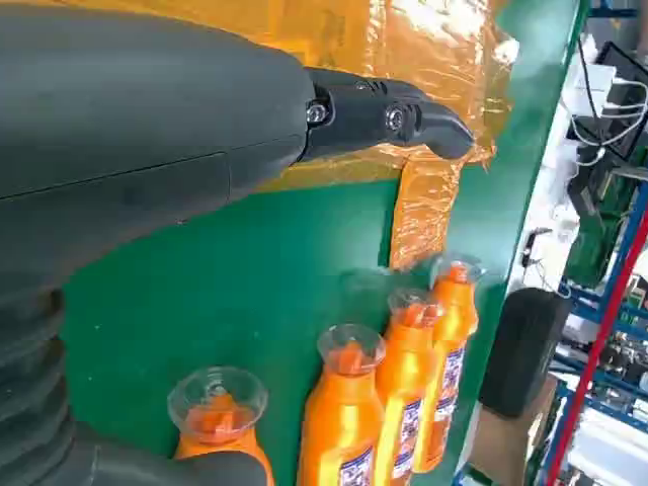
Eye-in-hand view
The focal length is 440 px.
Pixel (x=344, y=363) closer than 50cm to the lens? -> Yep
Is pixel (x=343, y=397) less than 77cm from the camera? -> Yep
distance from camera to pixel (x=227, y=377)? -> The depth of pixel (x=227, y=377) is 31.2cm.
